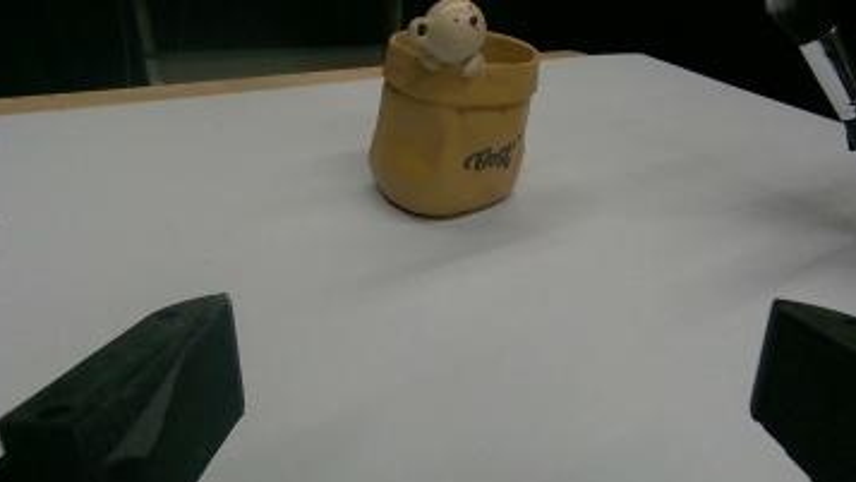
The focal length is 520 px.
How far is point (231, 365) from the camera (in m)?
0.085
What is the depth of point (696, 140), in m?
0.407
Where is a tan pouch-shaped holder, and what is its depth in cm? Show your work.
Position in the image: (449, 137)
Endpoints: (378, 111), (523, 135)
Span in pixels = √((523 − 378)² + (135 − 111)²) = 147 px
Physical span ≈ 7.4 cm
Depth = focal length × physical span / span in pixels = 520 × 7.4 / 147 = 26.2 cm
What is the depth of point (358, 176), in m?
0.306
